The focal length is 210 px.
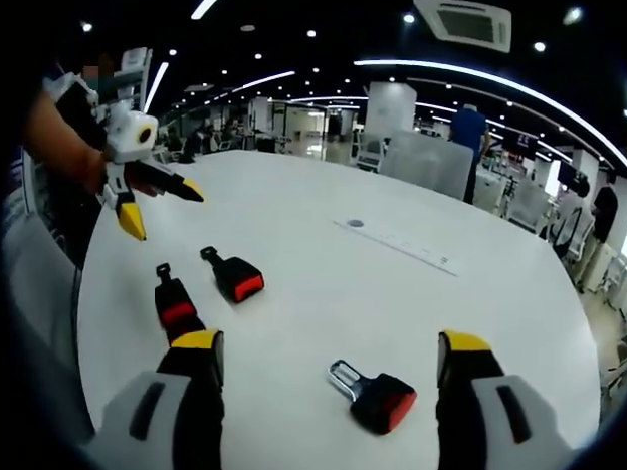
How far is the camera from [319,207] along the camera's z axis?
0.555 meters

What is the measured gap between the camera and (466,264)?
13.92 inches

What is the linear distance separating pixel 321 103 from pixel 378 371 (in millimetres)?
6880

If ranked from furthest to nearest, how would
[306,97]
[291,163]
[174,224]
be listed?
[306,97], [291,163], [174,224]

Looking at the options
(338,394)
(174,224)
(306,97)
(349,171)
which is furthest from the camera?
(306,97)

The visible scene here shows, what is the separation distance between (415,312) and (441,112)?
6.596 meters

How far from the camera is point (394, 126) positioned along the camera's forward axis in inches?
165.09

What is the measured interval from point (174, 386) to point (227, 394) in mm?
138

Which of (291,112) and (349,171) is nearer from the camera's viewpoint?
(349,171)

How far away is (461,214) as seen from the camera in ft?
2.048

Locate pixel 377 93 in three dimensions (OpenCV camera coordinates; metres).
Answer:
(1.485, -3.425, 4.135)

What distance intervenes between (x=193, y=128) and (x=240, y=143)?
1.830 meters

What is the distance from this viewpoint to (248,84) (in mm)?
4933

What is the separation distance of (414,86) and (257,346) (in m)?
6.120

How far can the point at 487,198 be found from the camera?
6.559 ft

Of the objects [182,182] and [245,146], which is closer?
[182,182]

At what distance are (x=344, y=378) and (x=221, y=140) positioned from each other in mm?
6039

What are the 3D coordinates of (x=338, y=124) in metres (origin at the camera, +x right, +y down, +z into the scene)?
(0.679, -3.220, 5.531)

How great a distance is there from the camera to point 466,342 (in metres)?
0.074

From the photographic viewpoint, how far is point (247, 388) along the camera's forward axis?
158 mm

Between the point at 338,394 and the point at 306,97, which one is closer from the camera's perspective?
the point at 338,394

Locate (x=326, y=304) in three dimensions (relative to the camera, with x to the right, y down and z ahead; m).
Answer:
(0.016, 0.091, 0.265)

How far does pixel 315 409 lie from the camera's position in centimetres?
14.5
